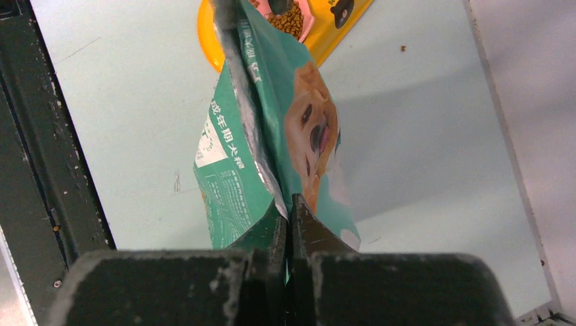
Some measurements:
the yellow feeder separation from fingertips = 41 cm
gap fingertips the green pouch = 3 cm
